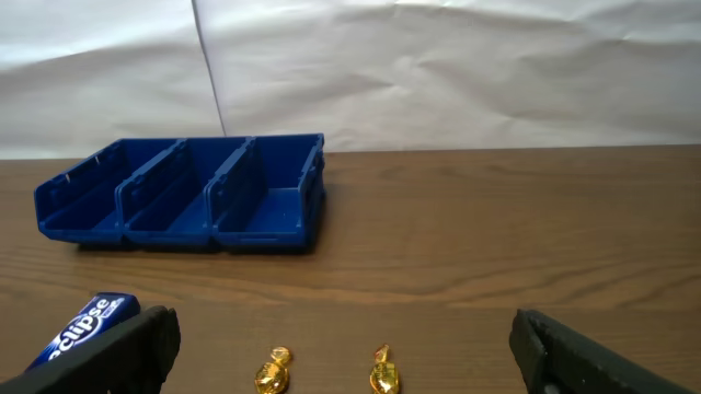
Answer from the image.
Give me the side offset to the blue pack located at (x=111, y=308), measured from the fingertips.
[A] 8 in to the right
[B] 8 in to the left
Answer: B
Check the distance from my fingertips to the gold candy located at (x=274, y=373).
[A] 4 in
[B] 2 in
[C] 7 in
Answer: C
What distance along the pointing axis separates the jaws from the blue pack located at (x=111, y=308)?
[A] 8 in
[B] 6 in
[C] 13 in
Answer: B
